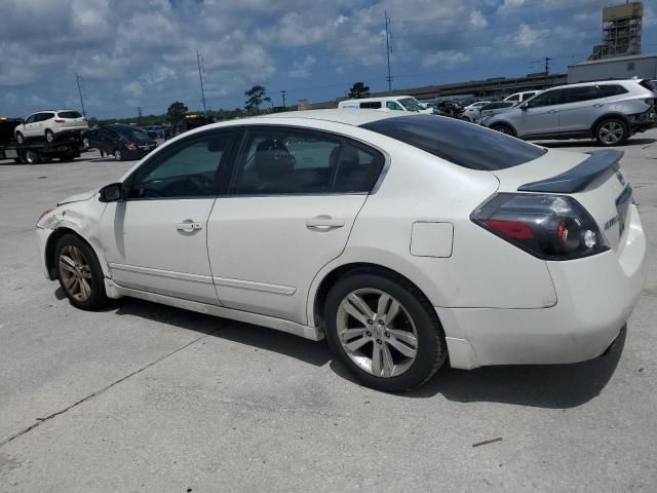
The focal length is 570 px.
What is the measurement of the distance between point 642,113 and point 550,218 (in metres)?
14.8

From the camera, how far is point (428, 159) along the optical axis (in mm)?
3086

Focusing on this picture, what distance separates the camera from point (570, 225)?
8.77 ft

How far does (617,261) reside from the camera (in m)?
2.84

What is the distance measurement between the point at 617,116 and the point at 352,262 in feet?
48.6

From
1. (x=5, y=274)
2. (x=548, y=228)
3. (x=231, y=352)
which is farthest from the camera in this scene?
(x=5, y=274)

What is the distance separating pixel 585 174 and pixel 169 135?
4292 cm

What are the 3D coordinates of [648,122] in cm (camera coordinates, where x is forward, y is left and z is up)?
(1531, -854, 330)

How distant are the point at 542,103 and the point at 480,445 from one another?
1577 centimetres

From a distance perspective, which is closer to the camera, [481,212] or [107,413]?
[481,212]

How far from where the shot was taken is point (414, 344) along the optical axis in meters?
3.10

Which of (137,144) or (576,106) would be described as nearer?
(576,106)

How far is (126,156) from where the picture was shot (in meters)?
24.3

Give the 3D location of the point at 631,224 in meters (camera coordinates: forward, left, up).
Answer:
(3.40, -1.80, 0.13)

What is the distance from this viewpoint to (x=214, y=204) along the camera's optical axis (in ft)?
12.5

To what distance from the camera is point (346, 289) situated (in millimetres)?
3232

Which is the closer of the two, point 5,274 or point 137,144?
point 5,274

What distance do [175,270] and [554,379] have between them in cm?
260

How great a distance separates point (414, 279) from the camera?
9.62 feet

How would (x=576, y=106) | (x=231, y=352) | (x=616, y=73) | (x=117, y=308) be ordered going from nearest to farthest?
(x=231, y=352) → (x=117, y=308) → (x=576, y=106) → (x=616, y=73)

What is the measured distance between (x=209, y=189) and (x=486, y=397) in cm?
221

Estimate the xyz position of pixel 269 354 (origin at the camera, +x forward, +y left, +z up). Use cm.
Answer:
(394, 41, -74)

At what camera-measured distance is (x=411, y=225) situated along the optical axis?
2938 mm
